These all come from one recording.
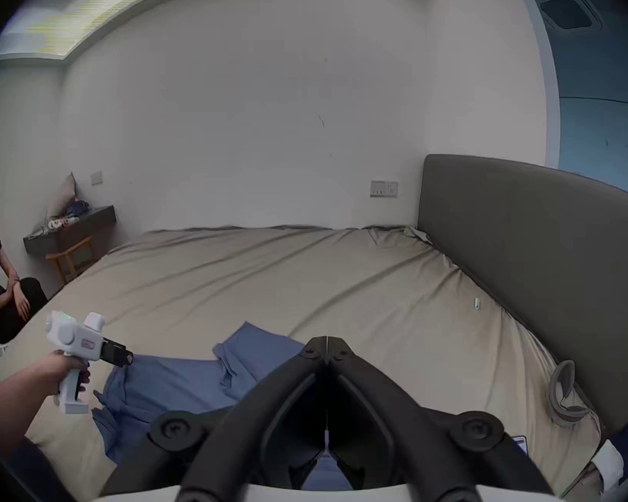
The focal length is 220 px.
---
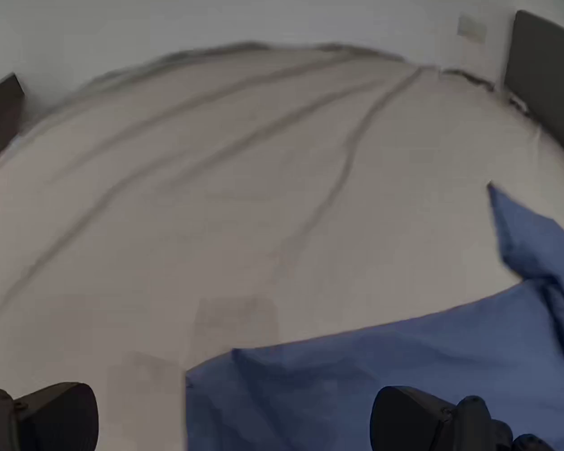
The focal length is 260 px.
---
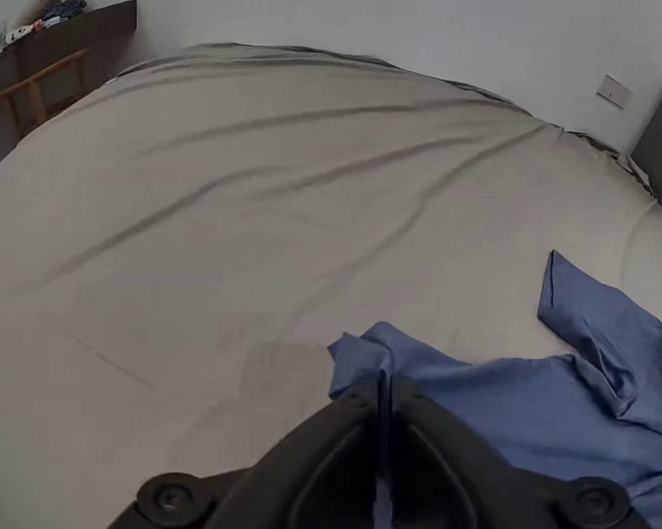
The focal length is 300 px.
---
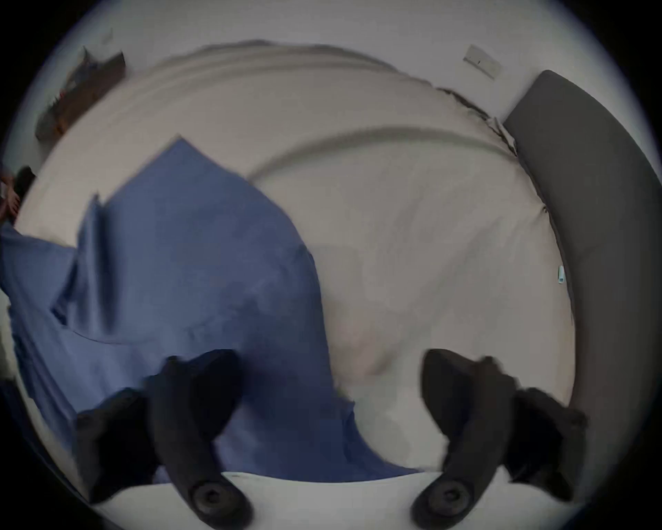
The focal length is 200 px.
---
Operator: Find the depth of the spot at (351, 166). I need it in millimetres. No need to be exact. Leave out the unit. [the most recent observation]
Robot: 160
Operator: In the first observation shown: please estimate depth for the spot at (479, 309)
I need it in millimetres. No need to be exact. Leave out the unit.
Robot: 584
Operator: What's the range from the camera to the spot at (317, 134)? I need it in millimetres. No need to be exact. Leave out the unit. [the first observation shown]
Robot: 1140
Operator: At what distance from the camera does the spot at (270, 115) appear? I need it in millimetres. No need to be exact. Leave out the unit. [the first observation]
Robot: 1085
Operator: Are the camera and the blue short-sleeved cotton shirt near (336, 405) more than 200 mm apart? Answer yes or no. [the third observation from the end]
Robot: No
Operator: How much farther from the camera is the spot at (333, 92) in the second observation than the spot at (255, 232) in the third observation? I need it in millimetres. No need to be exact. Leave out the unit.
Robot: 122
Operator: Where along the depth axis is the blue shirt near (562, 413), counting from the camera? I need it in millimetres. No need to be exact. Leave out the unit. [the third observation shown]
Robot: 179
